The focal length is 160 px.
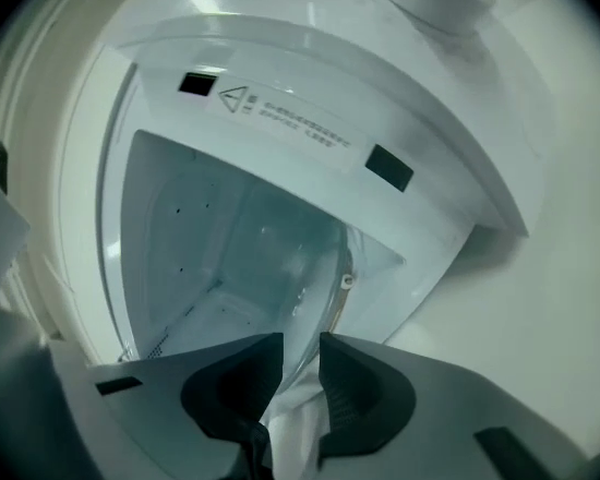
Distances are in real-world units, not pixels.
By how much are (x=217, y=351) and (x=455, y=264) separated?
0.526 ft

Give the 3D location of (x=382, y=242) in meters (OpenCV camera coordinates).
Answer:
(0.042, 0.001, 0.079)

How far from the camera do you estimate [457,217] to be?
2.73 inches

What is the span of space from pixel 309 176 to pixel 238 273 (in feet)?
1.093

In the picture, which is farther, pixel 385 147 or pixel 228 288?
pixel 228 288

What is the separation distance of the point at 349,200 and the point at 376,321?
7.8cm

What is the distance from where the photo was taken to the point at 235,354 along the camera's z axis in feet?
0.219

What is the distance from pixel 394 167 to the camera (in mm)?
67

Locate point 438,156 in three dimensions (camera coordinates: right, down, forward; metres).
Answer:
(0.066, -0.042, 0.061)

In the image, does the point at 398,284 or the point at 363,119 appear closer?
the point at 363,119

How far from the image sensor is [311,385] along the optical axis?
119mm

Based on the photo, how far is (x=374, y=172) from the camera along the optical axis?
0.069m

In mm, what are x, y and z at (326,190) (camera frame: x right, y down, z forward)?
(12, -23, 73)

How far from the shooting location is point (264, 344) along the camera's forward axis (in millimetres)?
83

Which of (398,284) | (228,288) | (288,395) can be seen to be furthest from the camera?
(228,288)

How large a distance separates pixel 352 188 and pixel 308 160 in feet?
0.077

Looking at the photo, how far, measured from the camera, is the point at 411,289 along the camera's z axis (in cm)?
8.4

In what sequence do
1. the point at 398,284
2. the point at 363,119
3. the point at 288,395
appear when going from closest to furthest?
the point at 363,119 < the point at 398,284 < the point at 288,395

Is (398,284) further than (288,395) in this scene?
No

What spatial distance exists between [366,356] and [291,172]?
94 millimetres

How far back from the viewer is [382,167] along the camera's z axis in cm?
6.8

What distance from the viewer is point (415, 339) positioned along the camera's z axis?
0.306 ft

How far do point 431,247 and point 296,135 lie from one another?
8.9cm
